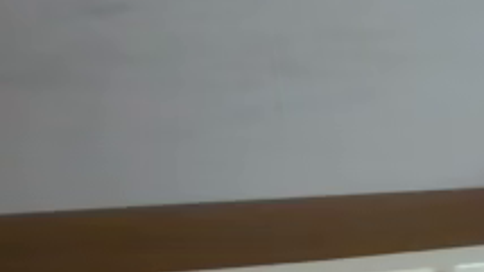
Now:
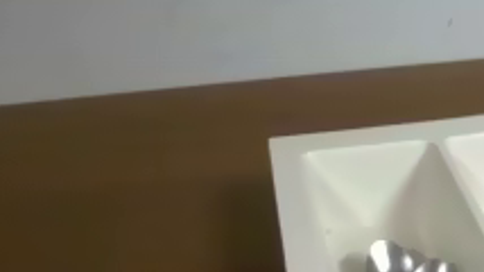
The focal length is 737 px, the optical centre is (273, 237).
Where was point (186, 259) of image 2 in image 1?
out of view
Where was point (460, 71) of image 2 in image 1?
[340, 206]
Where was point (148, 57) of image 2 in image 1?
[43, 180]
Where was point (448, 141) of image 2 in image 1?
out of view
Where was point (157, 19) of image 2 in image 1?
[54, 144]
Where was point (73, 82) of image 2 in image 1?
out of view
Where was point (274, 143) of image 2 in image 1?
out of view
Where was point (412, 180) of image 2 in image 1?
out of view
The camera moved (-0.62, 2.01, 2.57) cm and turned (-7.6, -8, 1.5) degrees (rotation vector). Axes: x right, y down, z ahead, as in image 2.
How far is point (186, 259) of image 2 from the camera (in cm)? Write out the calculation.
Match in image 1: out of view, so can't triangulate
Depth ~ 42.2 cm
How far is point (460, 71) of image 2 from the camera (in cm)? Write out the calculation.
Match in image 1: (340, 206)
Lens distortion: small
With the camera's turn undone = (340, 206) rotated by (7.6, 8, -1.5) degrees = (446, 102)
Parallax in y = 102 - 71 = 31 px
Pixels from centre = 102 - 237 = -135 px
Depth = (focal length * move down - pixels from centre * move ahead) / parallax = (737 * 2.01 - (-135) * 2.57) / 31 = (1481.37 - (-346.95)) / 31 = 1828.32 / 31 = 59.0 cm
